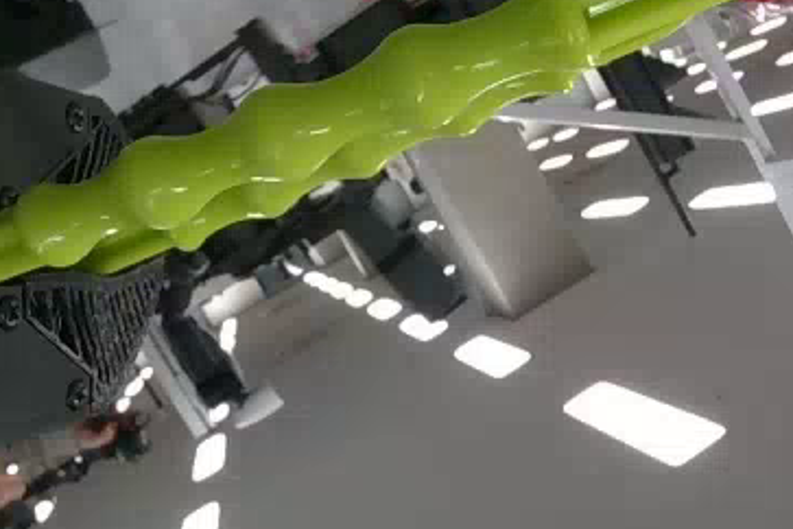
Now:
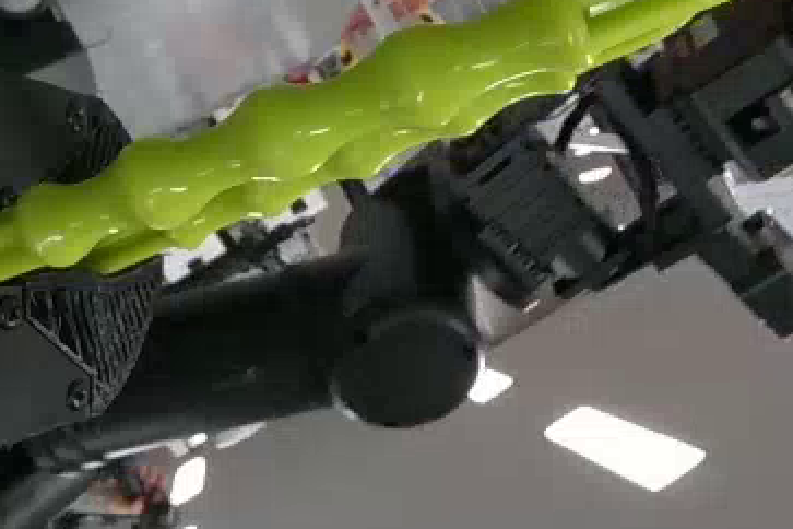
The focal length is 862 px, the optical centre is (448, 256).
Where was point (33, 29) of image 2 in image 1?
[43, 10]
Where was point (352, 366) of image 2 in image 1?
moved
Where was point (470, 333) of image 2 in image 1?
moved
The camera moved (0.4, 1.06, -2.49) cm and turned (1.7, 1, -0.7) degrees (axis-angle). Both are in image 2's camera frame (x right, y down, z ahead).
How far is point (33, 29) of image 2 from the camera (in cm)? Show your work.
Match in image 1: (43, 10)
Lens distortion: small
Without the rotation = (43, 10) rotated by (-1.7, -1, 0.7) degrees = (31, 31)
Disparity in x = 31 - 33 = -2 px, too small to triangulate
Depth by eye ≈ 266.3 cm
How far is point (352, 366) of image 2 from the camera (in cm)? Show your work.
Match in image 1: it moved, so can't triangulate
Depth by eye ≈ 39.9 cm
